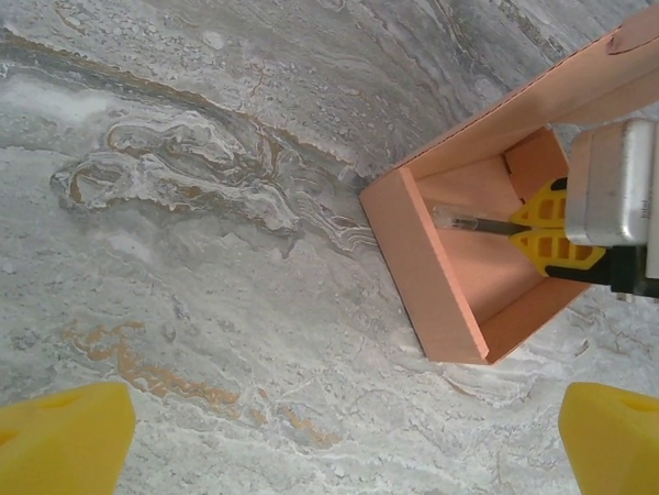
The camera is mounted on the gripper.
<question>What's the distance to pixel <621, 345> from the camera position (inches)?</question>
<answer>13.8</answer>
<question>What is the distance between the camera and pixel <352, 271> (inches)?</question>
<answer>9.0</answer>
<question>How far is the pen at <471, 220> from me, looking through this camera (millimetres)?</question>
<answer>249</answer>
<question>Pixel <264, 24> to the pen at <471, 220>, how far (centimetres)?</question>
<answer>16.1</answer>
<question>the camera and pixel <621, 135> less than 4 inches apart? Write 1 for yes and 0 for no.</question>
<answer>0</answer>
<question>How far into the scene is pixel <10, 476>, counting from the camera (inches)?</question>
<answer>2.5</answer>
